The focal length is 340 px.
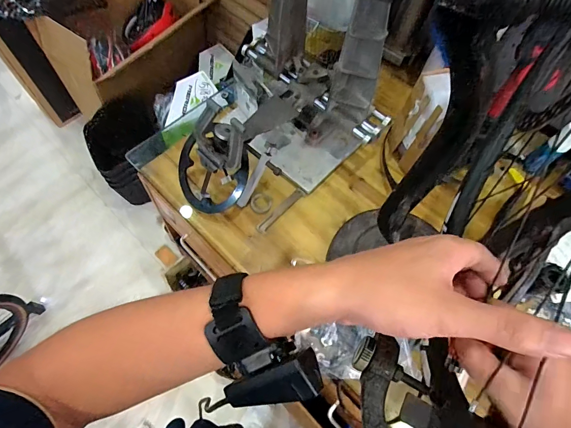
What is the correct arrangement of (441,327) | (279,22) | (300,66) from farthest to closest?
(300,66) > (279,22) > (441,327)

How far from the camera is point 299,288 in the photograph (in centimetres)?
22.5

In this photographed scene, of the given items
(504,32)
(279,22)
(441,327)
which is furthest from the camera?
(279,22)

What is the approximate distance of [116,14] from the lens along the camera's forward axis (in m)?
1.567

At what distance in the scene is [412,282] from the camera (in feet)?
0.699

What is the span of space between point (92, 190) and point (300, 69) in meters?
1.457

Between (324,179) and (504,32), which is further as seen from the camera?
(324,179)

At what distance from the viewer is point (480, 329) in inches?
7.83

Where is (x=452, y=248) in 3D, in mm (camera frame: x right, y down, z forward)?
(111, 23, 241)

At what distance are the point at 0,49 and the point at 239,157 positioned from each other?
185.2 cm

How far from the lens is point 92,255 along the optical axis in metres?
1.402

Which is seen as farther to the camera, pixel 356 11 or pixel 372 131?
pixel 372 131

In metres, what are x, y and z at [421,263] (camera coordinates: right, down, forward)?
(0.085, 0.032, 0.224)

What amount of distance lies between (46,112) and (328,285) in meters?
2.301

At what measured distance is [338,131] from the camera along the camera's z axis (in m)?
0.804

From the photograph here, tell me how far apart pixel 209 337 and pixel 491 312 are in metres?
0.170

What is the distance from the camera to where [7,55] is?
1630mm

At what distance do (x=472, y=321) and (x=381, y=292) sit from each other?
0.160ft

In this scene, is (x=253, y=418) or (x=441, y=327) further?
(x=253, y=418)

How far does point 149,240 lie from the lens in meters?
1.597

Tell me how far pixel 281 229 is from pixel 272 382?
1.569ft

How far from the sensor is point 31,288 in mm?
1331

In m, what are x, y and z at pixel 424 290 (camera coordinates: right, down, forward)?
(0.081, 0.045, 0.210)
